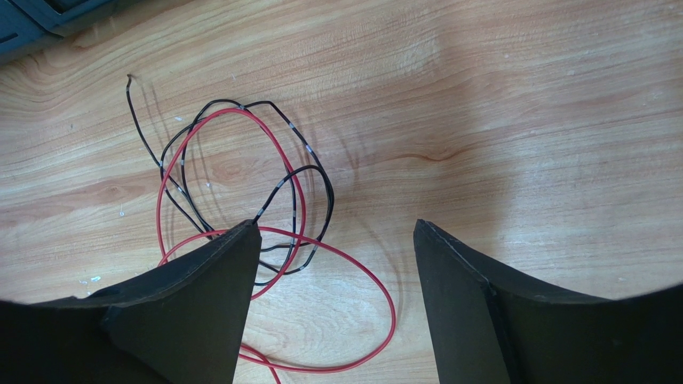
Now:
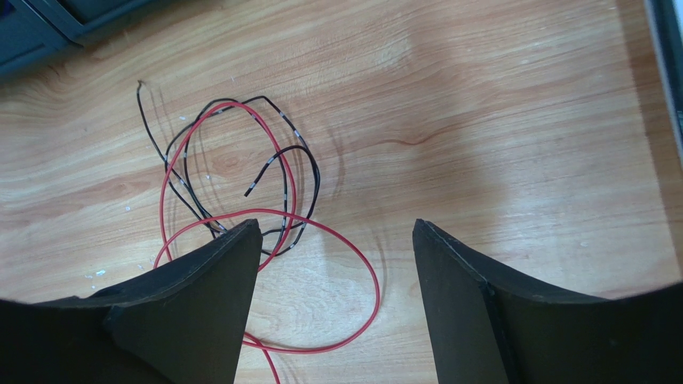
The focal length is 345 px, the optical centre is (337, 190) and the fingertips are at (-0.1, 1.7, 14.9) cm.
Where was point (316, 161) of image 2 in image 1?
[328, 175]
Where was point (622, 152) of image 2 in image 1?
[675, 180]
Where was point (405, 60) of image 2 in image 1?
[432, 64]
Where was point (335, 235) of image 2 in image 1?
[348, 254]
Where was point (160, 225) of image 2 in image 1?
[158, 233]
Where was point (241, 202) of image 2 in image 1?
[245, 214]
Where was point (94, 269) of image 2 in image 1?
[88, 274]
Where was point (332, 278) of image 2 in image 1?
[344, 298]
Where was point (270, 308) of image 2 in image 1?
[277, 325]
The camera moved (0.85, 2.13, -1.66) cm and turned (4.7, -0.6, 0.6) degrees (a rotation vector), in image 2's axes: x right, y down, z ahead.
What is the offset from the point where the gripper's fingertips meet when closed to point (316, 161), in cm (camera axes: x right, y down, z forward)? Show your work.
Same point in image 1: (328, 175)
Lens distortion: small
Without the rotation = (328, 175) rotated by (-4.7, 0.6, -0.6) degrees = (332, 203)
Shift in y = 203 - 161 = 42 px
Pixels from centre = 203 - 190 = 13 px
Depth = (focal length · move down - pixels from centre · move ahead) / shift = (345 · 2.13 - 13 · (-1.66)) / 42 = (734.85 - (-21.58)) / 42 = 756.43 / 42 = 18.0 cm
Right of the camera = (x - centre x) · depth / focal length = (316 - 337) · 18.0 / 345 = -1.1 cm
Down from the camera = (y - centre y) · depth / focal length = (161 - 190) · 18.0 / 345 = -1.5 cm
Offset = (right, down, depth) - fingertips = (-1.1, -1.5, 18.0) - (-0.1, 1.7, 14.9) = (-1.0, -3.2, 3.1) cm
Would closing now pinch that exact spot? no
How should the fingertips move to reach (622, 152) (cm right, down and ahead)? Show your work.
Same point in image 1: (675, 180)
Lens distortion: small
Without the rotation = (675, 180) rotated by (-4.7, 0.6, -0.6) degrees = (682, 205)
Shift in x = 682 - 622 = 60 px
Pixels from centre = 682 - 337 = 345 px
Depth = (focal length · move right - pixels from centre · move ahead) / shift = (345 · 0.85 - 345 · (-1.66)) / 60 = (293.25 - (-572.7)) / 60 = 865.95 / 60 = 14.4 cm
Right of the camera ≈ 12.1 cm
Down from the camera ≈ -1.6 cm
Offset = (right, down, depth) - fingertips = (12.1, -1.6, 14.4) - (-0.1, 1.7, 14.9) = (12.2, -3.3, -0.5) cm
Would closing now pinch that exact spot? no
